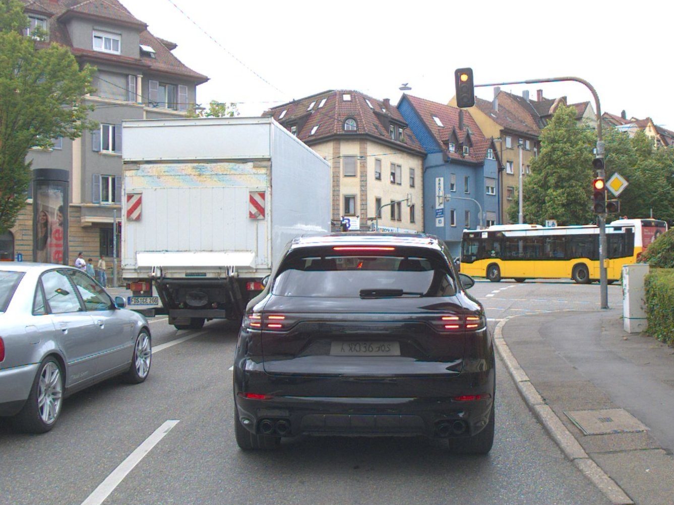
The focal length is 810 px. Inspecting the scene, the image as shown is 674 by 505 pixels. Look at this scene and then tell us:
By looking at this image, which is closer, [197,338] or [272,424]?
[272,424]

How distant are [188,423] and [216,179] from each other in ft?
21.8

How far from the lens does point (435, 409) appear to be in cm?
549

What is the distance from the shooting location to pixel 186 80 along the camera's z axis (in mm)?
57924

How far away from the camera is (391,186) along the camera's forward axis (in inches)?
2892

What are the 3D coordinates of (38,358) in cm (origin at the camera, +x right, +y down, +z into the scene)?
(-241, 82, 663)

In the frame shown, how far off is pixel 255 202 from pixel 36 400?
6874mm

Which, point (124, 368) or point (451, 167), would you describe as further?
point (451, 167)

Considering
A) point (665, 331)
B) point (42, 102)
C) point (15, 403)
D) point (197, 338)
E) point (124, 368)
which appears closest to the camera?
point (15, 403)

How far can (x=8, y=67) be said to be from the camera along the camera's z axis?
89.8 feet

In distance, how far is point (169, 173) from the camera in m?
13.4

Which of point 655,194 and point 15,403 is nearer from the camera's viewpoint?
point 15,403

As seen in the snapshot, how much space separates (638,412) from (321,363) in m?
3.22

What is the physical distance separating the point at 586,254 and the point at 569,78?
22054 mm

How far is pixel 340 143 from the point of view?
69.2 metres

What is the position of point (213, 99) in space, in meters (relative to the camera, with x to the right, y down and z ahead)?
(-8.16, -9.60, 53.92)

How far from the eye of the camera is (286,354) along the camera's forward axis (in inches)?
224

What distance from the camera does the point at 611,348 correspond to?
36.9ft

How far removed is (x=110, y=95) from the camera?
54.3 metres

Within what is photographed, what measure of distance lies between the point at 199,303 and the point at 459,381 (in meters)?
8.34

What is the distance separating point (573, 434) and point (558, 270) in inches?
1446

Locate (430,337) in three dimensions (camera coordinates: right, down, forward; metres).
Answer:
(0.63, 0.54, 5.48)

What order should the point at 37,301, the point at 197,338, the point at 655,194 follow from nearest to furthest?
the point at 37,301
the point at 197,338
the point at 655,194
